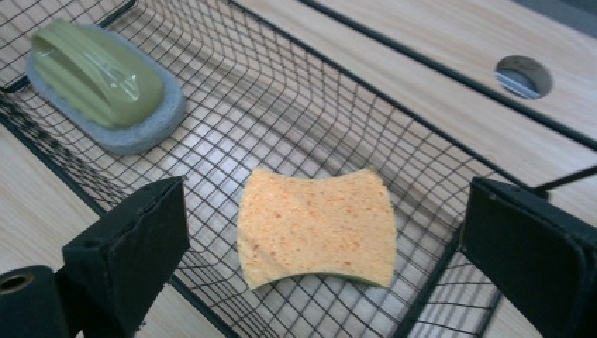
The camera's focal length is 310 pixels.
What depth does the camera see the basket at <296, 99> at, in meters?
0.263 m

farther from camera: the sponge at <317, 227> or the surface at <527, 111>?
the sponge at <317, 227>

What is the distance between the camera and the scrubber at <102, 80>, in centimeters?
21.4 cm

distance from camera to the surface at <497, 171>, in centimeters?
15.8 cm

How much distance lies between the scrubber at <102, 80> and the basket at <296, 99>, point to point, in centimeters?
14.5 cm

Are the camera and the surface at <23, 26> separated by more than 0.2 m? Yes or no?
yes

